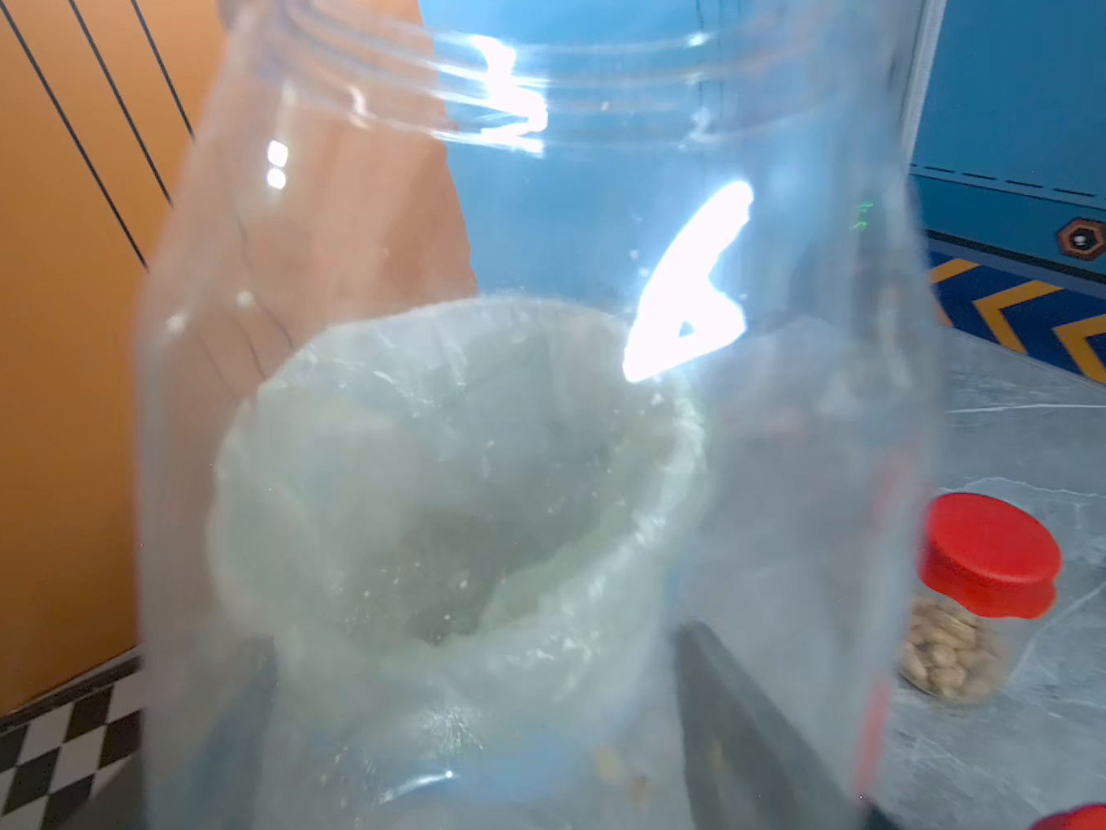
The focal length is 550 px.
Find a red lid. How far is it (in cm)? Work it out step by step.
Location: (991, 555)
Edges: (982, 615), (1001, 501)
Size in pixels = sqrt((1001 - 982)**2 + (615 - 501)**2) = 116 px
True size ~ 6.9 cm
Depth = focal length * true size / size in pixels = 550 * 6.9 / 116 = 32.7 cm
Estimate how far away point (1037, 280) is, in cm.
65.2
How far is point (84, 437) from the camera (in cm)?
47.5
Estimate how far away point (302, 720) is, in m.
0.096
